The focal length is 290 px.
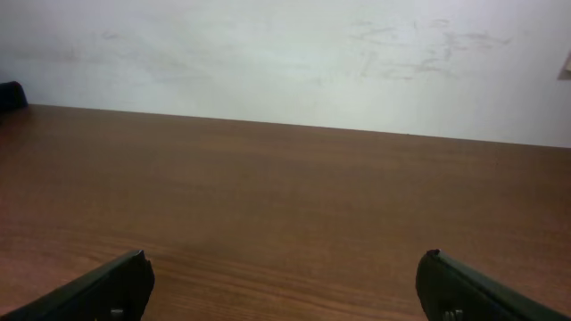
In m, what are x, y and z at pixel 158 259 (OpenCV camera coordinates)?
(-0.134, 0.108, 0.309)

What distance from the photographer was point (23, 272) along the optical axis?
0.963 feet

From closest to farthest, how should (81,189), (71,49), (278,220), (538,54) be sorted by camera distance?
(278,220) → (81,189) → (538,54) → (71,49)

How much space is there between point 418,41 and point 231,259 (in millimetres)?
480

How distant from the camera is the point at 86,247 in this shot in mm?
324

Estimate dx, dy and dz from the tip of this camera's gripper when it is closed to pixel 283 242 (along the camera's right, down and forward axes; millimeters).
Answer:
(1, 61, 238)

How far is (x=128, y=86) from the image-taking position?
26.63 inches

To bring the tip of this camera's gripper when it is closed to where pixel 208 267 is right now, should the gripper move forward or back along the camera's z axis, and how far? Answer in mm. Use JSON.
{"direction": "forward", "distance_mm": 207}

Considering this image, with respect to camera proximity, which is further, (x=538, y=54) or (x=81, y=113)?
(x=81, y=113)

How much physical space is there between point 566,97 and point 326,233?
51.6 centimetres

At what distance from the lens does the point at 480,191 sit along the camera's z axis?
423mm

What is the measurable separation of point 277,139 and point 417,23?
323 millimetres

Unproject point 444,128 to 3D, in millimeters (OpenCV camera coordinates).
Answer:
(325, -61, 577)

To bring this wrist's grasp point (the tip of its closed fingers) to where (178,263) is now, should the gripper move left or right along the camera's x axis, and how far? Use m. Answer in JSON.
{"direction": "left", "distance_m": 0.110}

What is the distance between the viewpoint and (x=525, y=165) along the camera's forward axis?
1.615ft

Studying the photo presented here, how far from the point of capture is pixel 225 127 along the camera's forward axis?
62.0 cm

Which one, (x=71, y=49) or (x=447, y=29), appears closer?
(x=447, y=29)

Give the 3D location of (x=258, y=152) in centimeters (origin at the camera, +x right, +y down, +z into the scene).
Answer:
(-4.5, -1.3, 52.7)

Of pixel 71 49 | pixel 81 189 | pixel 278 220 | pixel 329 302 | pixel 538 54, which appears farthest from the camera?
pixel 71 49

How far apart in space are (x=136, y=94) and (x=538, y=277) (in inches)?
30.41

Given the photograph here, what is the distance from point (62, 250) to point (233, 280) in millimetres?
200

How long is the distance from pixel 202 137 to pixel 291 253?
0.34m

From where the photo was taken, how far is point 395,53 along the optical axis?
1.737 feet

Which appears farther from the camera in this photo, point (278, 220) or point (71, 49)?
point (71, 49)

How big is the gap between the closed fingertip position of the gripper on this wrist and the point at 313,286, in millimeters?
209

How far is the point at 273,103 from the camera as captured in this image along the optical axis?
0.62m

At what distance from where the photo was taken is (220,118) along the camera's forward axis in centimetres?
66.7
